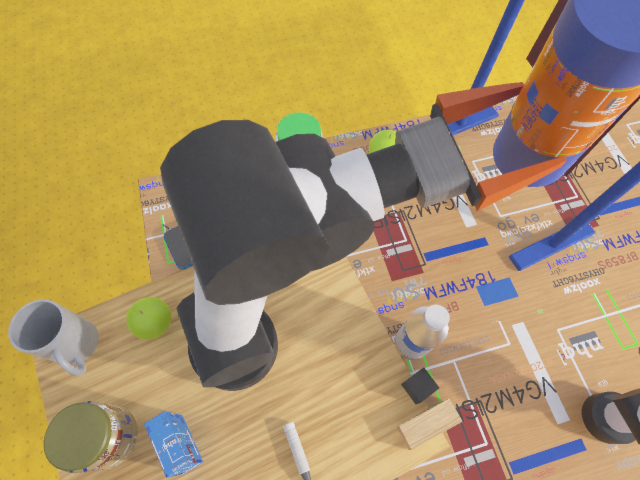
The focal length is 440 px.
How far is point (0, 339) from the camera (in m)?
1.500
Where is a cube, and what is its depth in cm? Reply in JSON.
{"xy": [420, 386], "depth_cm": 63.2}
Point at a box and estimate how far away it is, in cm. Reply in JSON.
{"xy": [173, 443], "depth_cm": 55.0}
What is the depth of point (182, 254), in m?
0.740
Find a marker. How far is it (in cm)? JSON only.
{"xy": [297, 451], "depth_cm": 61.3}
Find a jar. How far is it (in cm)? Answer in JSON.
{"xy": [90, 437], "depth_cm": 54.0}
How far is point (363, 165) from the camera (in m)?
0.433
